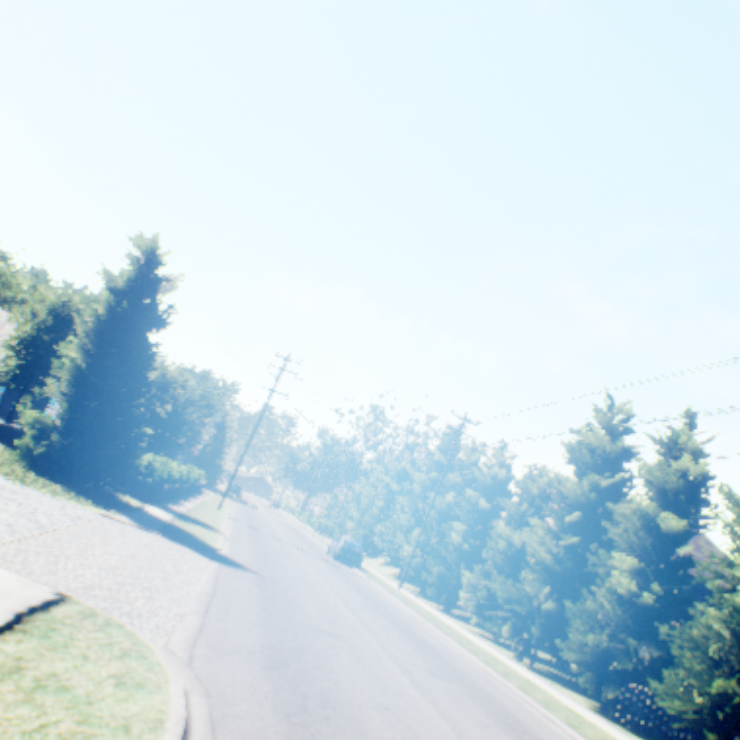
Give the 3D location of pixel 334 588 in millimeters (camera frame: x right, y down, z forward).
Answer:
(-1335, 8691, 24171)

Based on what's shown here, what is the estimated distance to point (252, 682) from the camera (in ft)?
27.4

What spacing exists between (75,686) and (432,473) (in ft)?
140

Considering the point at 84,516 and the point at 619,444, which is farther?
the point at 619,444

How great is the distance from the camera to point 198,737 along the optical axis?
607 cm

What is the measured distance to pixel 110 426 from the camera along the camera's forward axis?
2343 cm

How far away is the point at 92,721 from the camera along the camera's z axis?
17.3 feet

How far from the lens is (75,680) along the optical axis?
5.95 metres

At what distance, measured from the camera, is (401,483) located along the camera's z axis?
178 ft

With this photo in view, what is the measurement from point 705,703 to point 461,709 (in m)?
7.03

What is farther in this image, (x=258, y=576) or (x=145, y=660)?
(x=258, y=576)

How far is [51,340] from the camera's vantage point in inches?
1187

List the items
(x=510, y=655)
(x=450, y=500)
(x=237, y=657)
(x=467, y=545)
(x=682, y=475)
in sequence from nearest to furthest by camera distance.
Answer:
(x=237, y=657), (x=682, y=475), (x=510, y=655), (x=467, y=545), (x=450, y=500)

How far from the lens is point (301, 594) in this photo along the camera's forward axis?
18701 millimetres

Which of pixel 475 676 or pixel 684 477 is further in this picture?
pixel 684 477

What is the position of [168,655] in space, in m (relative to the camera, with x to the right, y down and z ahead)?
(-2.61, 3.77, 8.08)

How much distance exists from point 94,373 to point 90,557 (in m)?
13.4

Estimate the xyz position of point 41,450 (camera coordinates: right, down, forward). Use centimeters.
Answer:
(-1120, 286, 2164)

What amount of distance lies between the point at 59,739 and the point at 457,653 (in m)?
17.6

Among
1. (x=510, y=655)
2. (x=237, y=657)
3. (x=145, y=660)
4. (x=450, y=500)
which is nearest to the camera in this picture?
(x=145, y=660)

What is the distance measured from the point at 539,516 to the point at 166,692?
27.6m

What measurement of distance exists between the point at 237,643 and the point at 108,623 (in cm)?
259

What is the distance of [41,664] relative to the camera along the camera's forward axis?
6010mm
